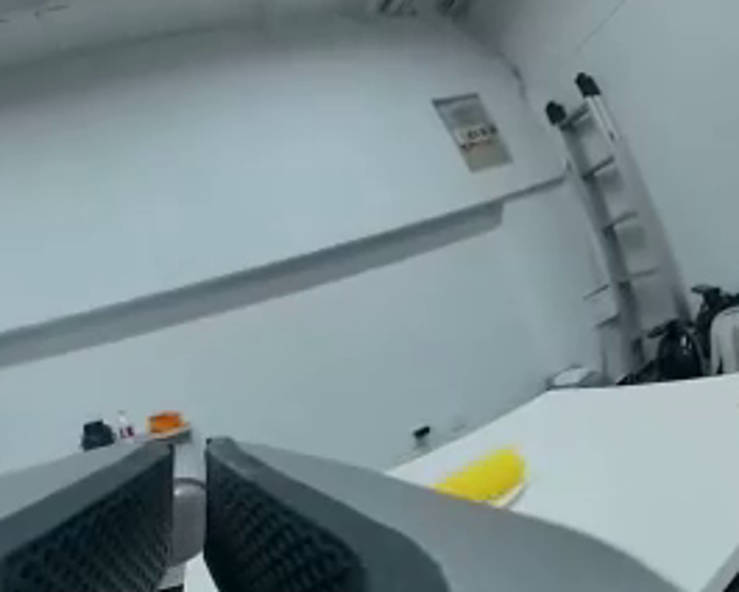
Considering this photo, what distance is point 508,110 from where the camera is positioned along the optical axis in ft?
10.75

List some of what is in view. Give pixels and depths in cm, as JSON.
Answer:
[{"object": "corn cob", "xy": [483, 478], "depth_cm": 62.6}]

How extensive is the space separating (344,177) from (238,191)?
2.125 feet

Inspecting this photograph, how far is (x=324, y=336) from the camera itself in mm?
2302

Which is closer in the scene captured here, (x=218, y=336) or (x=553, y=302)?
(x=218, y=336)

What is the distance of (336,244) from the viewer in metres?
2.34

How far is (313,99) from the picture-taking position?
249.9 cm

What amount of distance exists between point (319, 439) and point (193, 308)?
931 millimetres

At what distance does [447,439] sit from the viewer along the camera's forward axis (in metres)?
2.52

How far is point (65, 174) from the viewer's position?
5.644 feet

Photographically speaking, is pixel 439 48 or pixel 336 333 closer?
pixel 336 333

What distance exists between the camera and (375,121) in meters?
2.66

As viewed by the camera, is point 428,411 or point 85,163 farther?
point 428,411

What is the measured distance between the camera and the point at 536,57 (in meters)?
3.18

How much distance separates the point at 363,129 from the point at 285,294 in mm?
1170

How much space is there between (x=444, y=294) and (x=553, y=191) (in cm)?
139.5

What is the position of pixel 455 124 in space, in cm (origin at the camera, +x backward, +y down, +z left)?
(-297.4, -115.8, -65.5)

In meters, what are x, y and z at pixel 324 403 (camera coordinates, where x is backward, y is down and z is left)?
(-2.234, 0.556, 0.211)
